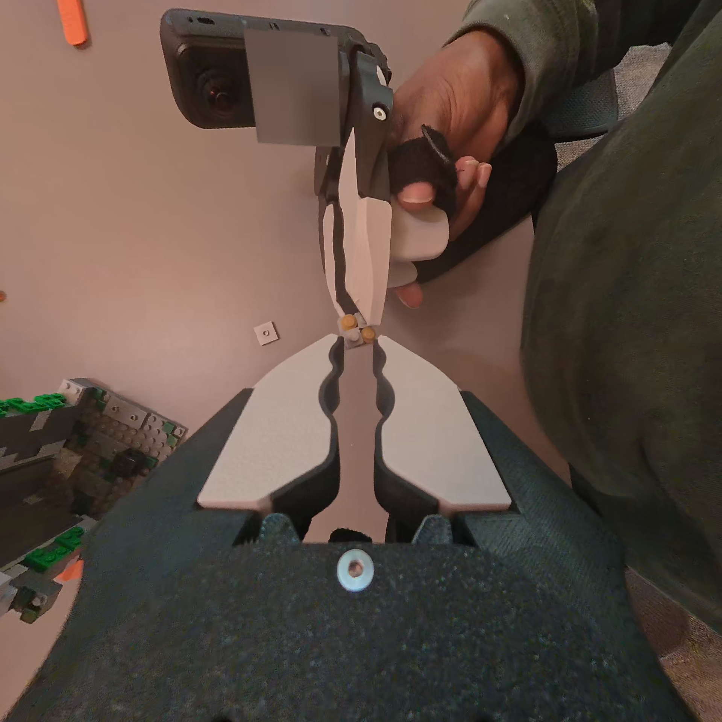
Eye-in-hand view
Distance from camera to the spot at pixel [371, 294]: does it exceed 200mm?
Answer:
no
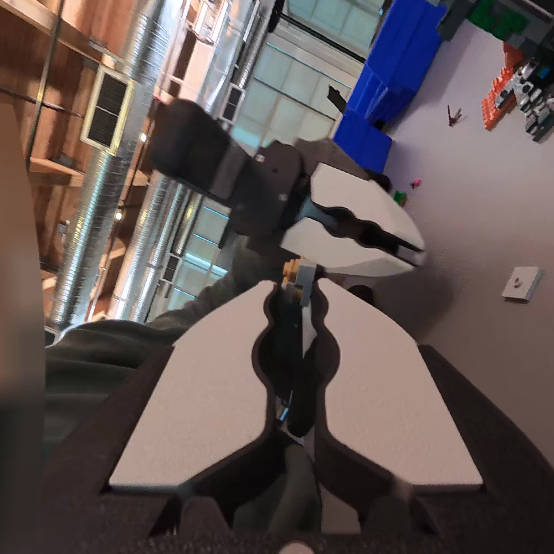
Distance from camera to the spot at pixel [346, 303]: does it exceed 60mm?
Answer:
yes
